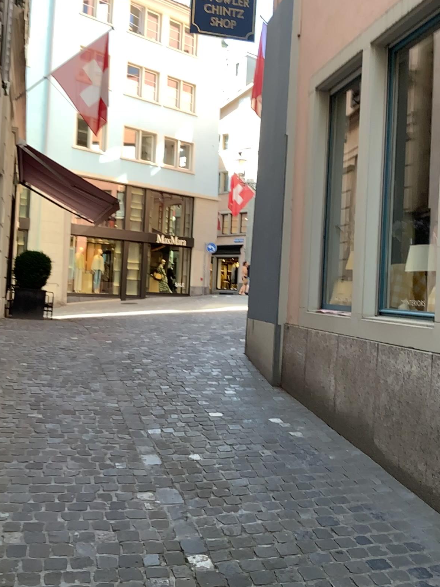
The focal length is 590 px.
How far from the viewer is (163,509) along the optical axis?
3091 millimetres

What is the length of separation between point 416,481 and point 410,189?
218cm

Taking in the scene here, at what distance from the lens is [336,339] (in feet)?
15.2

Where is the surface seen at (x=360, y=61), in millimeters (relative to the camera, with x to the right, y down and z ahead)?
(1084, -1783, 4477)

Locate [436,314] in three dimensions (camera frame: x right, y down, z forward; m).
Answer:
(1.27, 0.12, 3.47)

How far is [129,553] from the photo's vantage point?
105 inches

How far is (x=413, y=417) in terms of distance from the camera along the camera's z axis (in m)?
3.52

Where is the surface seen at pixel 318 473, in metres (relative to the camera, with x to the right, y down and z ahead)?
(0.61, 1.09, 3.66)

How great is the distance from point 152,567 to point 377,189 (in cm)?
295

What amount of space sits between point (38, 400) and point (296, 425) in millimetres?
1984

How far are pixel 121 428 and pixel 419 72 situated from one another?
3.39 meters

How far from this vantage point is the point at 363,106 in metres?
4.36

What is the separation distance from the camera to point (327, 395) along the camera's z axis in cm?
471

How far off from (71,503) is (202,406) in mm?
1968

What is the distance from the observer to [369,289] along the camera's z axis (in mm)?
4330

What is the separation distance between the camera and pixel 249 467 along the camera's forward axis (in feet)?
12.2

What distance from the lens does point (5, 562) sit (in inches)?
98.6
